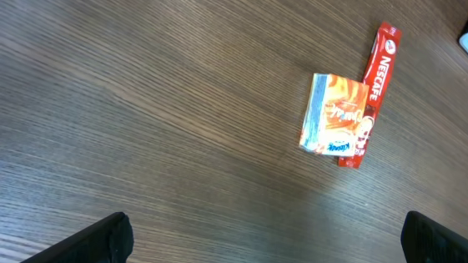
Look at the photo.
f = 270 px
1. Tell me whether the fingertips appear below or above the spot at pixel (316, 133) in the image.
In the image, the fingertips are below the spot at pixel (316, 133).
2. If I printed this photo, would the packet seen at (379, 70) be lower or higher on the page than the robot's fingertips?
The packet seen at (379, 70) is higher in the photo.
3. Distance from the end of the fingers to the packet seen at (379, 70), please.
From the fingertips, the distance to the packet seen at (379, 70) comes to 9.6in.
